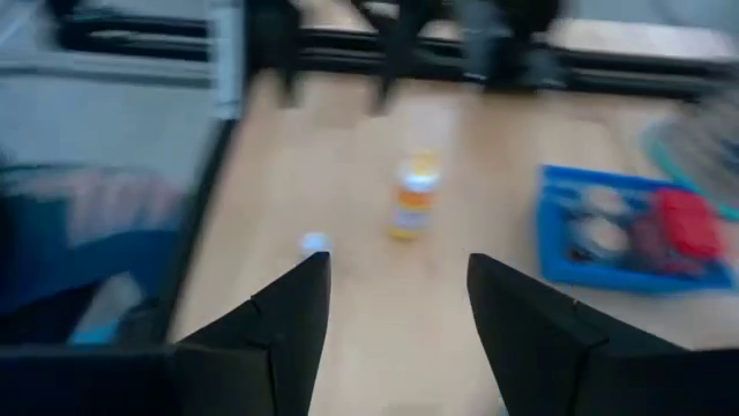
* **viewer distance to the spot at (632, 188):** 37cm
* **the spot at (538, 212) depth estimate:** 40cm
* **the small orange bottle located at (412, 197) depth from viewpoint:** 33cm
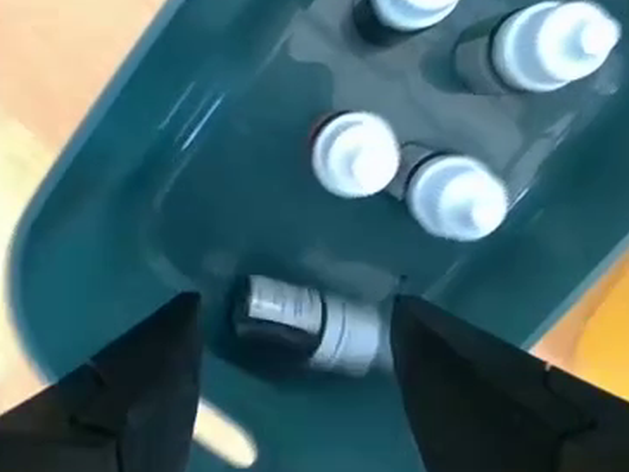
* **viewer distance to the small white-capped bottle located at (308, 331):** 15cm
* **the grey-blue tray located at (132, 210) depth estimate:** 15cm
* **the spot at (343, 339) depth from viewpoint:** 15cm
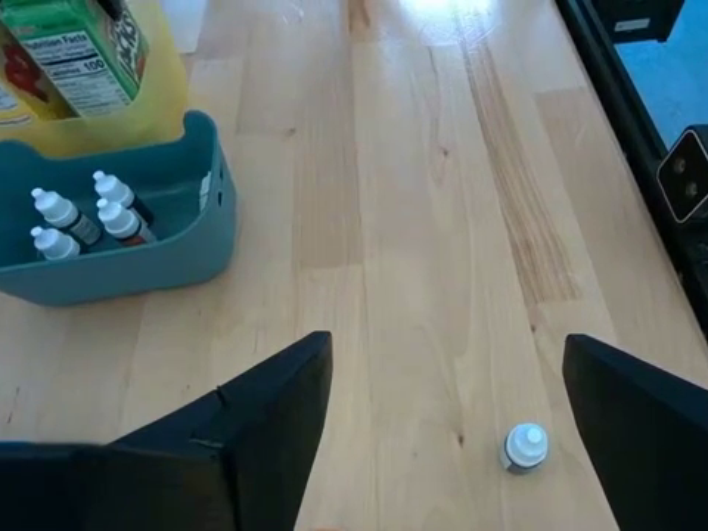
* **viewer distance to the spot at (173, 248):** 27cm
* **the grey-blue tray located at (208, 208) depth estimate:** 28cm
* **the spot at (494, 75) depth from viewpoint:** 38cm
